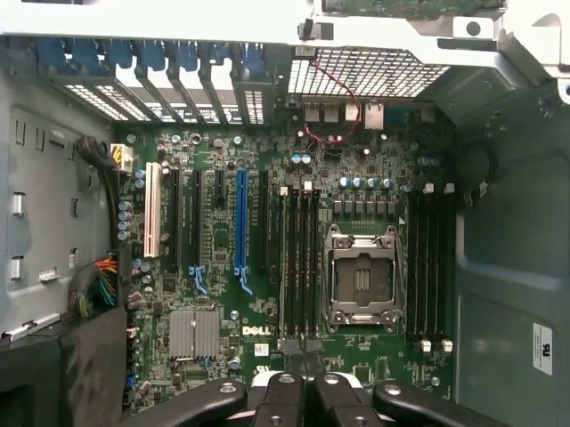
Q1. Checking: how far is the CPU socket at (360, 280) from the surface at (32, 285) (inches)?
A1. I'd say 10.3 inches.

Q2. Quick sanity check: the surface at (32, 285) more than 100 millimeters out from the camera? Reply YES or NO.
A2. YES

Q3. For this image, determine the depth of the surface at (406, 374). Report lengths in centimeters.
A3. 34.1 centimeters.

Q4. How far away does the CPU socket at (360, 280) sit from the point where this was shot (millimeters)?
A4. About 338 millimeters from the camera.

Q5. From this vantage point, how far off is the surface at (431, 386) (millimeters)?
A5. It's 342 millimeters away.

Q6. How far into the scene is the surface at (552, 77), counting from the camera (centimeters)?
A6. Close to 19.8 centimeters.

